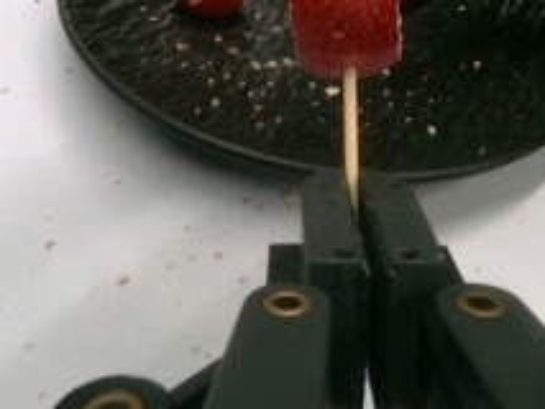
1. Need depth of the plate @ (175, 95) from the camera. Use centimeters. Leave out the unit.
17.4
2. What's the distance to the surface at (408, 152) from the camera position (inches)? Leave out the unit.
6.7
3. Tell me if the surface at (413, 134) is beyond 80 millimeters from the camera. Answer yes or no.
yes
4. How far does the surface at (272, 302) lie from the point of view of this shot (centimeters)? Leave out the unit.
7.3
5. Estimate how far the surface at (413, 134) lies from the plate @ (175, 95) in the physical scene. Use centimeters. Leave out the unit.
7.8
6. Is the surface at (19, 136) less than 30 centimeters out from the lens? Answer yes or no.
yes
